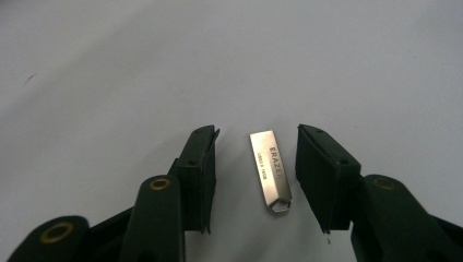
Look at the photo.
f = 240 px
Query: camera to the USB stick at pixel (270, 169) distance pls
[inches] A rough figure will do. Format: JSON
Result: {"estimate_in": 4}
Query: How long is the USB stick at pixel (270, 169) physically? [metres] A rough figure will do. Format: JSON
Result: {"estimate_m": 0.04}
